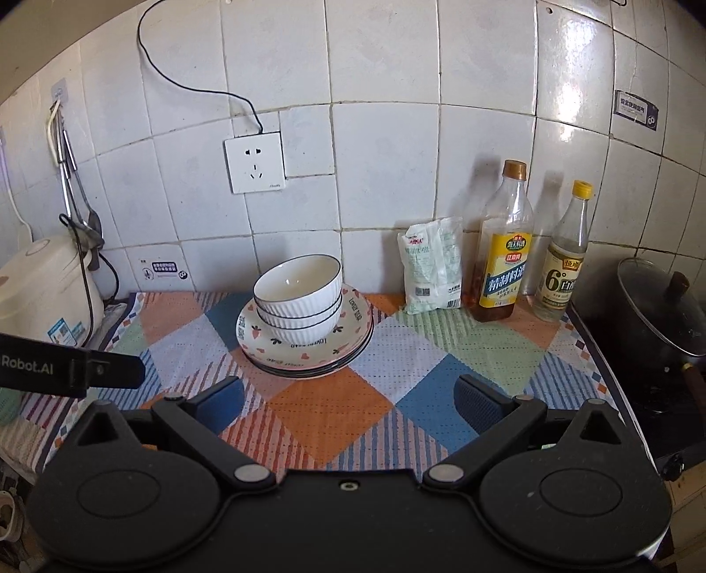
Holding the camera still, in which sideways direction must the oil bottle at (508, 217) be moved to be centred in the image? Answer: left
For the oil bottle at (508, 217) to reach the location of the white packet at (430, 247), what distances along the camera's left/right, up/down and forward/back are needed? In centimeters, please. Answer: 10.3 cm left, 3.6 cm down and 7.6 cm forward
